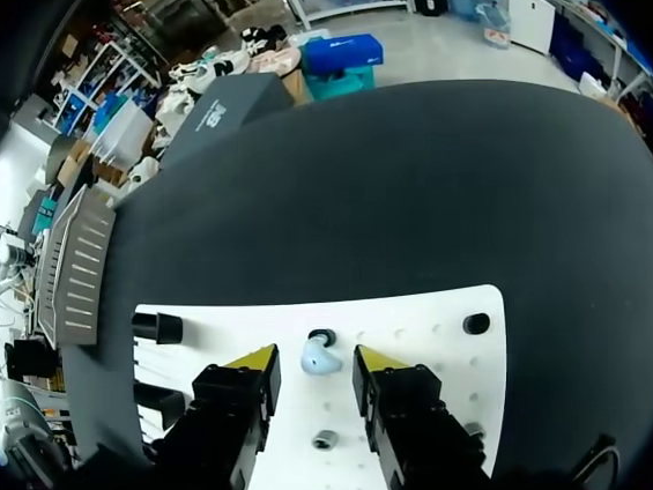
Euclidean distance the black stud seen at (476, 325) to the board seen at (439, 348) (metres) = 0.02
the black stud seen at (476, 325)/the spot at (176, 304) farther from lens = spot at (176, 304)
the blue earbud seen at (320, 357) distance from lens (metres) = 0.09
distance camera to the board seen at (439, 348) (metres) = 0.11
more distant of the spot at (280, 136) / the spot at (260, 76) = spot at (260, 76)
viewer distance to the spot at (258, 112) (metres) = 0.48
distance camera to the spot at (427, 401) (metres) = 0.06
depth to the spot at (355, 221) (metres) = 0.15
